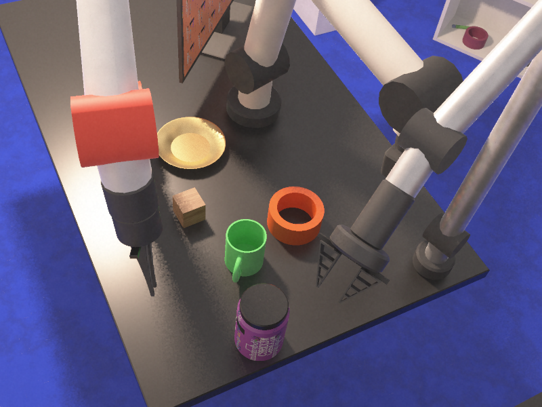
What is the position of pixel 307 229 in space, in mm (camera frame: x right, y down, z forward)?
(68, 49, 1220)

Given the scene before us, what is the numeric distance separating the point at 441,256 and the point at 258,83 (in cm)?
49.8

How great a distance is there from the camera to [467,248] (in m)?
1.29

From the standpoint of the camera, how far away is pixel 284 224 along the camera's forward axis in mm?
1223

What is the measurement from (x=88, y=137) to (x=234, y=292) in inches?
22.20

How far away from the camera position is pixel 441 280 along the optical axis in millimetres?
1235

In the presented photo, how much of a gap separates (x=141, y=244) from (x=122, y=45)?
24.1cm

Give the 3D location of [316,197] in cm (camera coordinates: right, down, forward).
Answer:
(8.8, -1.3, 127.0)

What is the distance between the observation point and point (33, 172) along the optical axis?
7.331 ft

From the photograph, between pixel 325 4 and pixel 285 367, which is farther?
pixel 285 367

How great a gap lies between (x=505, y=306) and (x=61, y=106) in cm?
146.8

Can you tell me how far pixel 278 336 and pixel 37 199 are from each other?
138.9 centimetres

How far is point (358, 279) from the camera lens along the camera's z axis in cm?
82.2

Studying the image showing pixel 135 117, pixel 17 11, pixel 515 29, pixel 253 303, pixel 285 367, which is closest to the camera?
pixel 135 117

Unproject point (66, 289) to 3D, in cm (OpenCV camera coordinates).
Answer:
(-62.0, 25.9, 197.5)

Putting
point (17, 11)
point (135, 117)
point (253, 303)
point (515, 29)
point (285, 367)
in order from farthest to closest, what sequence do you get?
point (285, 367)
point (17, 11)
point (253, 303)
point (515, 29)
point (135, 117)

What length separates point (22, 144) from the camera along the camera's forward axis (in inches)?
90.75

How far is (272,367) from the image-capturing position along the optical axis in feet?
3.65

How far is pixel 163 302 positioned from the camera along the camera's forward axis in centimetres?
115.6

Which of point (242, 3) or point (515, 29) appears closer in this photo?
point (515, 29)

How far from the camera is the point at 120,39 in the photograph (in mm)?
731

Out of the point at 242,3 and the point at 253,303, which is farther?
the point at 242,3

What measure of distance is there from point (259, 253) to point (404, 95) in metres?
0.38
